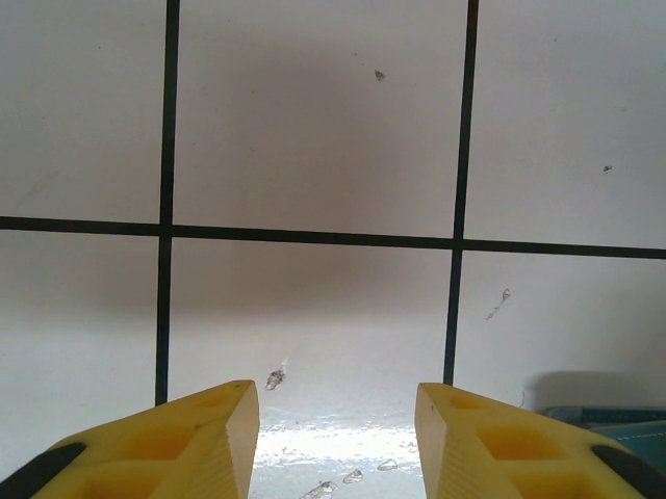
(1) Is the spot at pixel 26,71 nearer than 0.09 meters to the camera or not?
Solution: No.
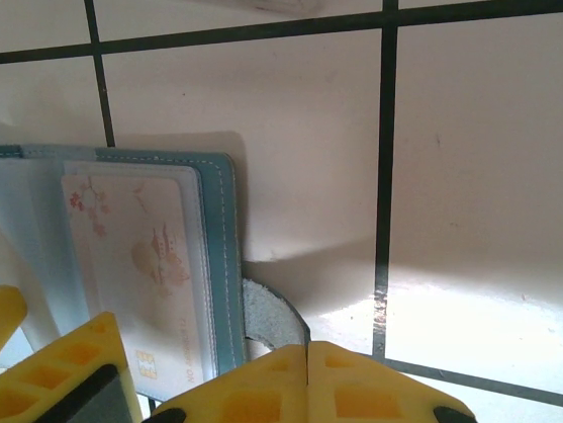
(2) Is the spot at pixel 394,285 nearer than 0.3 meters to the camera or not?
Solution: Yes.
